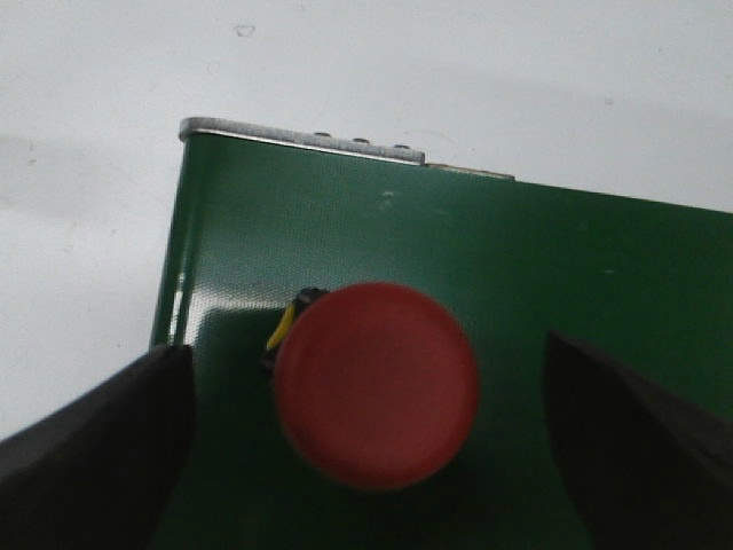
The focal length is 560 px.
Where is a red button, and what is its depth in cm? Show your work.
Location: (378, 372)
Endpoints: (376, 283), (376, 488)
Size in the image = 488 - 283 = 205 px
Physical size ≈ 4.0 cm
Distance = focal length * physical size / size in the image = 560 * 4.0 / 205 = 10.9 cm
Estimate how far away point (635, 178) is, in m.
0.280
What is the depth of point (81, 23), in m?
0.251
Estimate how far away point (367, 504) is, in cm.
16.9
